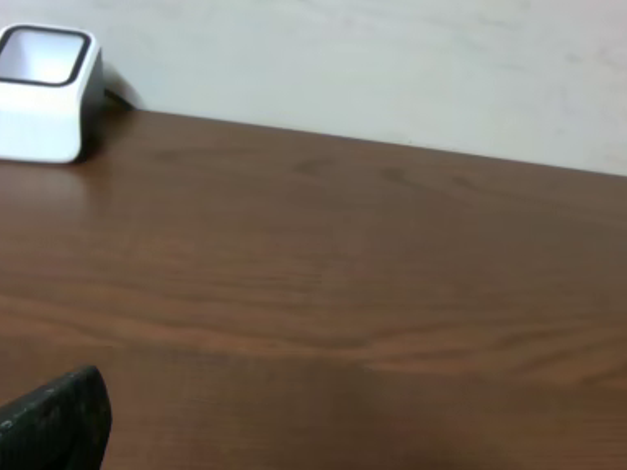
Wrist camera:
What's nearer the camera in this picture, pixel (440, 374) or pixel (247, 25)?
Pixel (440, 374).
Find the depth of the pale wall at (422, 26).
53.6cm.
How far into the scene is pixel (159, 66), counting from the camera?
57.7cm.
Where along the depth axis is pixel (575, 97), counting from the camera?
56.5cm.
By what amount is pixel (364, 209) deeper than pixel (209, 457)?
20.9cm.
